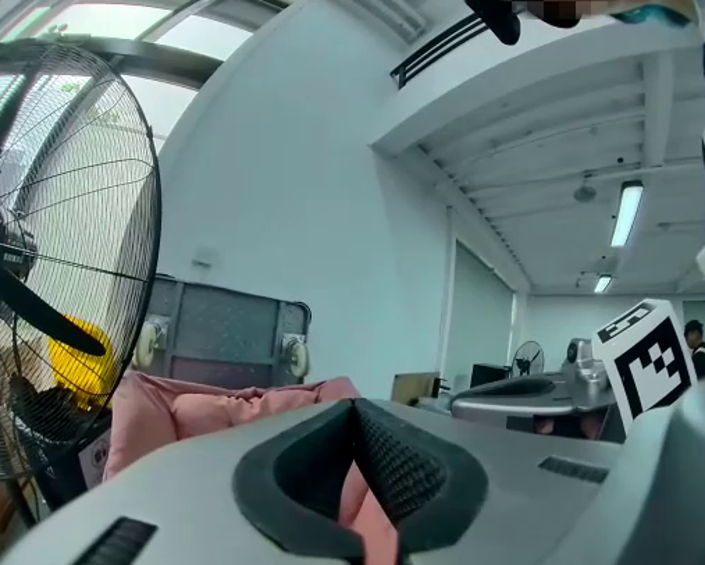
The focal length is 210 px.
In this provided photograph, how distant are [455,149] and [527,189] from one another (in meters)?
1.006

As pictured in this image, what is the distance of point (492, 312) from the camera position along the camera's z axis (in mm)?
3300

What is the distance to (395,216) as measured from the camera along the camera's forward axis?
1670 millimetres

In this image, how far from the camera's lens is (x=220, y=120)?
892 millimetres

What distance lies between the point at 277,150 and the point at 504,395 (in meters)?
1.405

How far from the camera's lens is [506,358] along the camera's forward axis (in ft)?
12.889

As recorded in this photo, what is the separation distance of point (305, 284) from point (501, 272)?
12.871 feet

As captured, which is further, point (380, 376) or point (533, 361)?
point (533, 361)

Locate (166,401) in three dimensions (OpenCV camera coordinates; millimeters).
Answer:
(-412, 255, 328)

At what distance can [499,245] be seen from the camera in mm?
2996

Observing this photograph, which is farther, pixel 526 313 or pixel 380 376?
pixel 526 313

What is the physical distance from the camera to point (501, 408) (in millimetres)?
122

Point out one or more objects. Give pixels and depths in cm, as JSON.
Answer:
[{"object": "pink seat", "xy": [219, 408], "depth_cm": 38.2}]

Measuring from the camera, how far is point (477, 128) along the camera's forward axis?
139.1cm

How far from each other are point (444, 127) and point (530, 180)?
43.86 inches

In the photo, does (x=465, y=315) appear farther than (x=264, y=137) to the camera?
Yes

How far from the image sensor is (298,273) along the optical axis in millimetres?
1135

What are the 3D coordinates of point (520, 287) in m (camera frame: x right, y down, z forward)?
(3.995, 0.056, 4.234)
